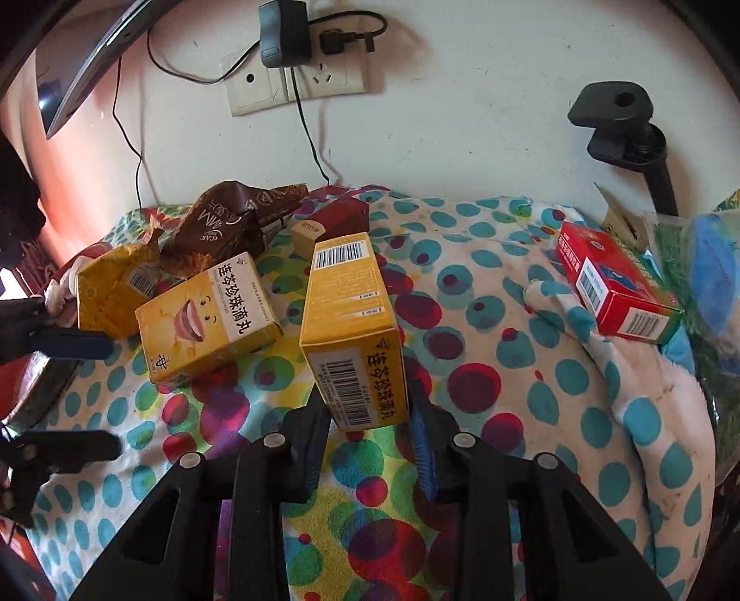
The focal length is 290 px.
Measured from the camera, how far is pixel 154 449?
4.57 inches

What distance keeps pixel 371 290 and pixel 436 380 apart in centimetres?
6.8

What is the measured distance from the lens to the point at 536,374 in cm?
12.9

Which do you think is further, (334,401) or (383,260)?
(383,260)

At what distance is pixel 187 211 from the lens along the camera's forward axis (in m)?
0.351

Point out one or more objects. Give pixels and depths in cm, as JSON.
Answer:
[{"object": "red box", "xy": [611, 287], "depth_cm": 11.4}, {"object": "spotted cloth", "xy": [508, 296], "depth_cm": 16.5}]

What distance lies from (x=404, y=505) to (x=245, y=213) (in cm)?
20.8

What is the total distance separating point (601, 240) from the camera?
16.1cm

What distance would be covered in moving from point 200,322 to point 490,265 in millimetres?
187

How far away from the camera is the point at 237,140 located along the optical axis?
0.914 feet

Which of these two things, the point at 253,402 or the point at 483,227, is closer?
the point at 253,402

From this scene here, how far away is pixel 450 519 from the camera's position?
9.3 centimetres

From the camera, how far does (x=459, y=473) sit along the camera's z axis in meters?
0.070

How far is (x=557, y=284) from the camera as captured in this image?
0.497 ft

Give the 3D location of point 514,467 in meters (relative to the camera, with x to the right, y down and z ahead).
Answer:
(0.043, 0.046, 0.068)

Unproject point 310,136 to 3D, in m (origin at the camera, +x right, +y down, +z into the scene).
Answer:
(-0.063, -0.191, 0.259)

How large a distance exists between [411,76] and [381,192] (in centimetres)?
12.6

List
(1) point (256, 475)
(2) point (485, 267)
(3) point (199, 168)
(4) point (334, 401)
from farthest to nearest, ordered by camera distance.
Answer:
(3) point (199, 168)
(2) point (485, 267)
(4) point (334, 401)
(1) point (256, 475)
